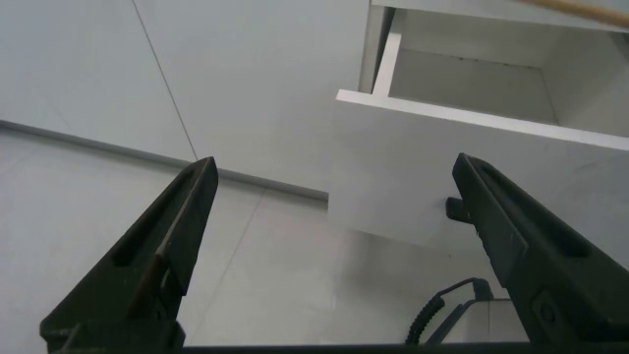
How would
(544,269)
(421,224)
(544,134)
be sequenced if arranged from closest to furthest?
(544,269) → (544,134) → (421,224)

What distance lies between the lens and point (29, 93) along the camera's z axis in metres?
0.80

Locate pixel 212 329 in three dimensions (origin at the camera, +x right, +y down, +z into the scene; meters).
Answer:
(-0.211, 0.328, 0.689)

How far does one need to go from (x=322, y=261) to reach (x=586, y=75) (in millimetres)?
602

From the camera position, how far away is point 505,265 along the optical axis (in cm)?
9.6

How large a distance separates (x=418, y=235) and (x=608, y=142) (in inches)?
8.66

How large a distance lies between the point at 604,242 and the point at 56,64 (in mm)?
989

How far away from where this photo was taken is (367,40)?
0.49 m

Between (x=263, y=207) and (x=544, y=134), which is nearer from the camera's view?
(x=544, y=134)

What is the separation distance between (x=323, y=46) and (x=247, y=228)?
0.50 meters

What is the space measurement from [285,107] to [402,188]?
12.94 inches

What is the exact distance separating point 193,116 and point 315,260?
1.416 feet

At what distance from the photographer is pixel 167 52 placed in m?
0.60

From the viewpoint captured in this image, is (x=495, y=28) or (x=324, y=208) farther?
(x=324, y=208)

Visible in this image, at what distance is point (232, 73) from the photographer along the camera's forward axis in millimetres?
592

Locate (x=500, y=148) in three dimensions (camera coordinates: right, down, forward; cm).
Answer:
(17.5, -2.5, 29.6)

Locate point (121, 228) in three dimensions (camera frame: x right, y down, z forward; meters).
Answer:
(-0.493, 0.135, 0.837)

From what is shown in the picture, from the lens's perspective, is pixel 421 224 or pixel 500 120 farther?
pixel 421 224

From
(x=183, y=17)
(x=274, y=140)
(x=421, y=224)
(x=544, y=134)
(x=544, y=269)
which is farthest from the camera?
(x=274, y=140)

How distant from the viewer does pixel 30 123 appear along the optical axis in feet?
2.95

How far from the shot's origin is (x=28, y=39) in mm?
667

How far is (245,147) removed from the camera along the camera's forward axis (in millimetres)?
738

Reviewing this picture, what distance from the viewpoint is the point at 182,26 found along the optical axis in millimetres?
547
